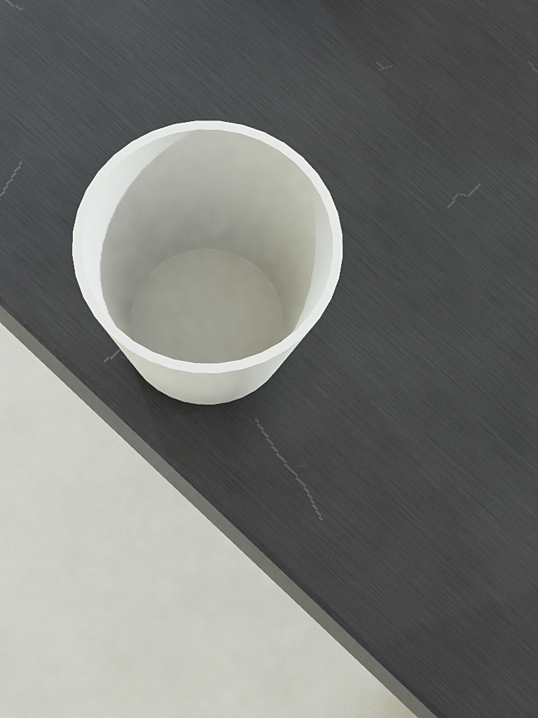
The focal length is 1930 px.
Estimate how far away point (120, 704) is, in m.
1.462
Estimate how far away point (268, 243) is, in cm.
65.3
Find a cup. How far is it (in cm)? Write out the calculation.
Position in the image: (207, 256)
Opposite edges: (121, 350), (289, 147)
Size in pixels = √((289 - 121)² + (350 - 147)²) = 264 px
Actual size ≈ 8.3 cm
Depth = focal length · actual size / size in pixels = 1930 · 8.3 / 264 = 60.7 cm
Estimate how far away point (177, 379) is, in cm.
60.5
